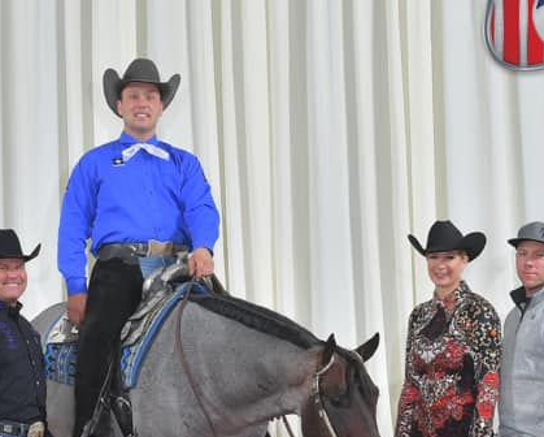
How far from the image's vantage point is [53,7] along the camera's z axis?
19.9 metres

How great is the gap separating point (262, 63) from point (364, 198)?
2.87 ft

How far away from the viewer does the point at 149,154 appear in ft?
52.8

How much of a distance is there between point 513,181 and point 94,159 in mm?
4254

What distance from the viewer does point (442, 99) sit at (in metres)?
20.0

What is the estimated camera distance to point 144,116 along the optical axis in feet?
53.1

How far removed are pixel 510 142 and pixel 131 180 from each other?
14.4 feet

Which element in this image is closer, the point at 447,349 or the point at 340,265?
the point at 447,349

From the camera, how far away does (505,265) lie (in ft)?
64.4

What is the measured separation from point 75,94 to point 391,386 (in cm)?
226

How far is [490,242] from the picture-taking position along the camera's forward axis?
19767mm

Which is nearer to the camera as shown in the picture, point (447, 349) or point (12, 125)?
point (447, 349)

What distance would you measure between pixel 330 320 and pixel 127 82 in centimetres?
364

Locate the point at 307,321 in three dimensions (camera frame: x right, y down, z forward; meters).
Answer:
(0.18, 0.53, 19.61)

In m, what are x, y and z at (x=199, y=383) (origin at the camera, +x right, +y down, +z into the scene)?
(-0.29, 0.65, 15.13)

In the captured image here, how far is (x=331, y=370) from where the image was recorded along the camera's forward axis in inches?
579

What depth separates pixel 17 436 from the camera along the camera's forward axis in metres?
15.4

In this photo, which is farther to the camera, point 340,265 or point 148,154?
point 340,265

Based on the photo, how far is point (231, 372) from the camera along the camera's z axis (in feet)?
49.4

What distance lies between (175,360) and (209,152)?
4427 millimetres

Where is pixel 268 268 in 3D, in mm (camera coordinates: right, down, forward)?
(-20, 255, 19425)
